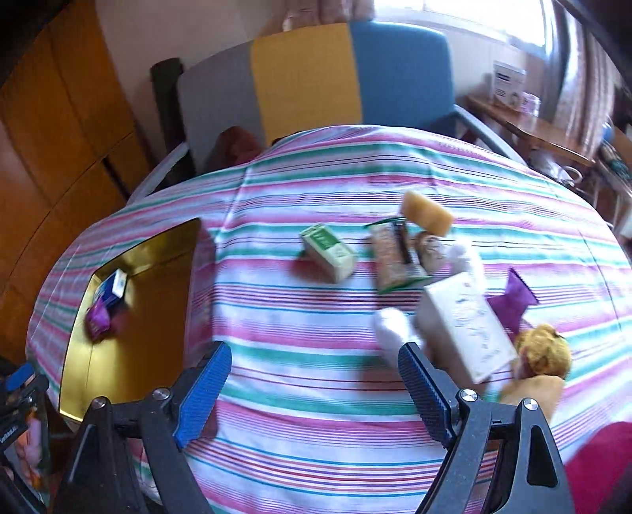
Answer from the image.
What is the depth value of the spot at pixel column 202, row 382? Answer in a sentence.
It's roughly 3.3 inches from the lens.
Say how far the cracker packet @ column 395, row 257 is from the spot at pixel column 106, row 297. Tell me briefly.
17.5 inches or so.
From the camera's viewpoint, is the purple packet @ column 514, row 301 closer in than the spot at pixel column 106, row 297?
Yes.
